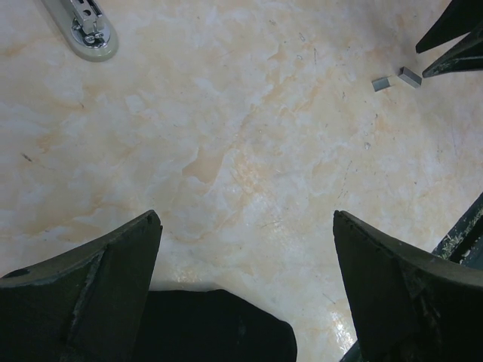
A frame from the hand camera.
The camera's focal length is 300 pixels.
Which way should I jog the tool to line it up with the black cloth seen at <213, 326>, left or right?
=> Left
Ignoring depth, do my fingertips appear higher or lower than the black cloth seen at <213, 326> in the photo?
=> Higher
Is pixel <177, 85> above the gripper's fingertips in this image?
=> Yes
